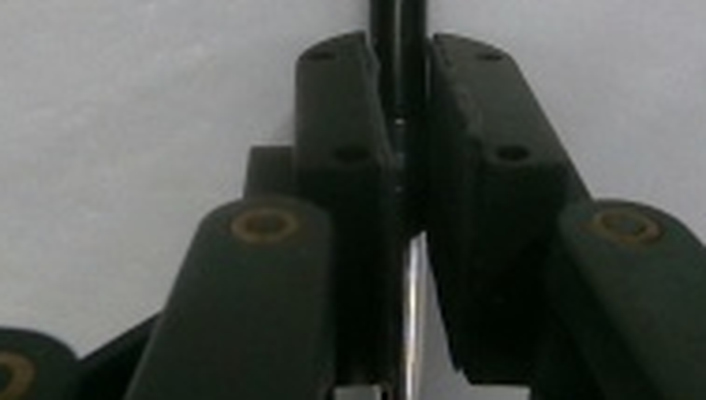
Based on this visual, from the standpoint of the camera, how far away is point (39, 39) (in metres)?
0.104

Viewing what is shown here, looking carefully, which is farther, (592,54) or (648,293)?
(592,54)

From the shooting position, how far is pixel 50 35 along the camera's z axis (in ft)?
0.341

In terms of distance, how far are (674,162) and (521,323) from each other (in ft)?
0.131

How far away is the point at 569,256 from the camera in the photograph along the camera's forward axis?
0.076 m

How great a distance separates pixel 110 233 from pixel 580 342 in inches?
2.44

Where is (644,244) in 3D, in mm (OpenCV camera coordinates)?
(27, 4, 76)

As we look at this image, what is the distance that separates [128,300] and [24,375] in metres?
0.042

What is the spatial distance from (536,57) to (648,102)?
0.055ft

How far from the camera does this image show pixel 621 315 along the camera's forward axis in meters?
0.067

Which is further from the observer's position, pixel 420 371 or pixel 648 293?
pixel 420 371

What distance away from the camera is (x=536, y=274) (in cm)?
8.5

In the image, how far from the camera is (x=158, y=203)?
0.106 m

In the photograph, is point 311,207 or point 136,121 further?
point 136,121

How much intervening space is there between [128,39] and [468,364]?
5.9cm

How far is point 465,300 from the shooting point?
86 mm

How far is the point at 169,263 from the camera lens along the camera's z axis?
0.107 m

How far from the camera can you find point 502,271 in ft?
0.277

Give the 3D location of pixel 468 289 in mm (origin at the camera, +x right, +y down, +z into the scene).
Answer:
(12, 9, 85)

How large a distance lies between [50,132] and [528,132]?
61mm

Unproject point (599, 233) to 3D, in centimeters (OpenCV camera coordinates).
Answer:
(2.4, 0.3, 7.8)
